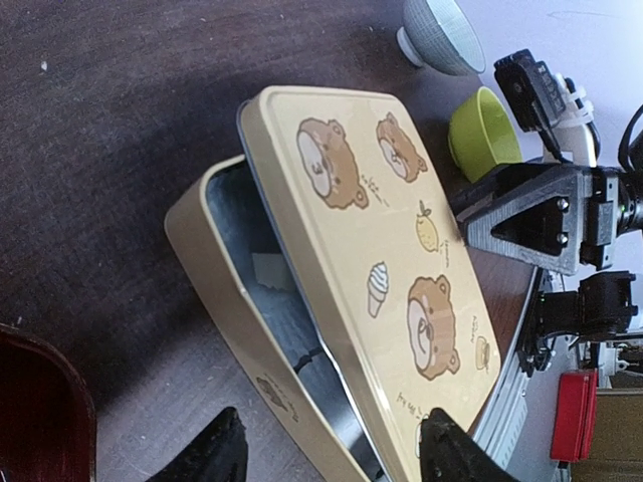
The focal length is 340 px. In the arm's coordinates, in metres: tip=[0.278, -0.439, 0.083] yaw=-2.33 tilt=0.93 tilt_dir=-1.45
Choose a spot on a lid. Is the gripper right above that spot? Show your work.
Lid: at (382, 251)
Spot straight below the gripper: (234, 389)
Gap right in the picture ~ 0.033 m
Gap up in the picture ~ 0.061 m
Picture right, in the arm's axes = (cos(yaw), sin(yaw)) = (cos(-2.33), sin(-2.33)) = (-0.688, -0.725)
Picture up, in the arm's axes = (-sin(yaw), cos(yaw)) = (0.725, -0.688)
Move = gap right * picture right + gap up * picture up = 0.033 * (-0.688, -0.725) + 0.061 * (0.725, -0.688) = (0.022, -0.066) m
New position = tip + move = (0.278, -0.439) + (0.022, -0.066) = (0.300, -0.505) m
Distance to move = sqrt(0.022**2 + (-0.066)**2) = 0.070 m
Lined up (within 0.02 m)? 0.070 >= 0.02, so no
